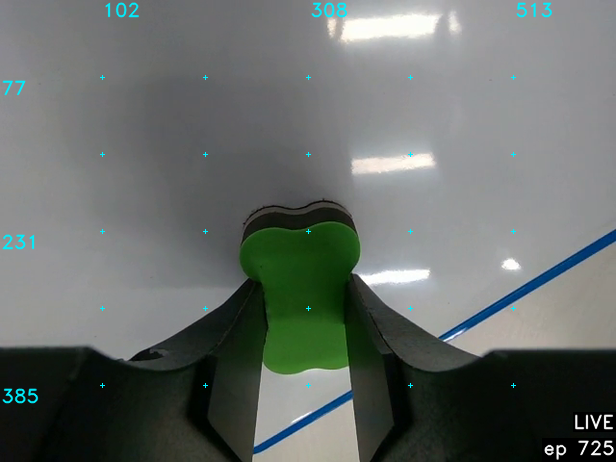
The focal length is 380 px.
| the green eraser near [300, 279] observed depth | 132 millimetres |
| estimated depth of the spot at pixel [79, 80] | 110 millimetres |
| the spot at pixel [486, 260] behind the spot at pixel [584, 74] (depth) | 38 millimetres |
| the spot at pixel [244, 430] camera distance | 96 millimetres |
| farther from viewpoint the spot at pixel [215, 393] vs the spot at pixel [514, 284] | the spot at pixel [514, 284] |
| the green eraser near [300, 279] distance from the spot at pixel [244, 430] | 51 millimetres |
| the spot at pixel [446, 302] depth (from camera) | 167 millimetres |
